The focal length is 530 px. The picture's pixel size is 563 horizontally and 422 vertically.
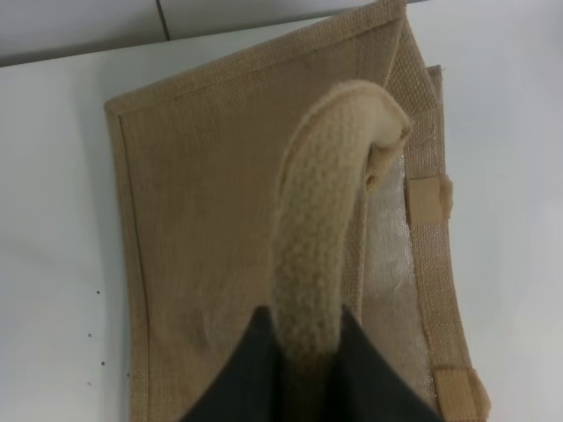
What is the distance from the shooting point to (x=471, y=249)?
483 millimetres

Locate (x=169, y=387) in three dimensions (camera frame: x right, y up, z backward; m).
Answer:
(-0.094, -0.151, -0.453)

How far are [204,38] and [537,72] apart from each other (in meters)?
0.33

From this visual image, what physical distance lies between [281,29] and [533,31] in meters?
0.24

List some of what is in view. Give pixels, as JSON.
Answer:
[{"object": "handle", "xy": [325, 228]}]

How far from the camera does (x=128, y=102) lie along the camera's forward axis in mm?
486

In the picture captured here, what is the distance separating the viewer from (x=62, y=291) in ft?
1.61

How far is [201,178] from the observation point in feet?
1.49

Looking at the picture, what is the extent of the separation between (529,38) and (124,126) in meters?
0.40

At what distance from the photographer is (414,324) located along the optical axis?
44.4cm

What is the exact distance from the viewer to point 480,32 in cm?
52.6

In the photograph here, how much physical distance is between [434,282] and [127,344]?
273 millimetres

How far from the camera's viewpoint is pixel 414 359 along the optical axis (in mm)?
437

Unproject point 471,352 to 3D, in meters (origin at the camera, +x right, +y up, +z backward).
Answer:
(0.163, -0.125, -0.463)

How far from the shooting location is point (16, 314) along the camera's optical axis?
487 mm
